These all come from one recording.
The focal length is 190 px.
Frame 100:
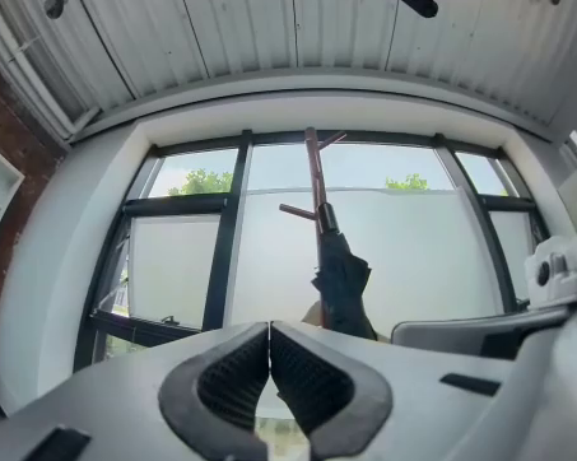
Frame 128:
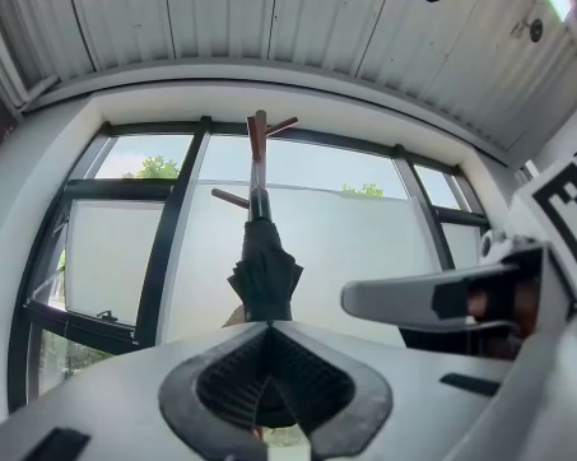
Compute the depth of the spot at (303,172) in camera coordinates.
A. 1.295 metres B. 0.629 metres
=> A. 1.295 metres
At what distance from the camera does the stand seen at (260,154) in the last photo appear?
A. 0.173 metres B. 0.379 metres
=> B. 0.379 metres
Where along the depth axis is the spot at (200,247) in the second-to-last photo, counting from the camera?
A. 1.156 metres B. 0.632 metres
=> A. 1.156 metres
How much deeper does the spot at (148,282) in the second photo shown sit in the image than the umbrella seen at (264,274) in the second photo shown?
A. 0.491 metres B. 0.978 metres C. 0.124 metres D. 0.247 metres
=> A. 0.491 metres
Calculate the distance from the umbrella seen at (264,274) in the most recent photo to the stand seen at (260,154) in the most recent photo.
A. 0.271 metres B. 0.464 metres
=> A. 0.271 metres
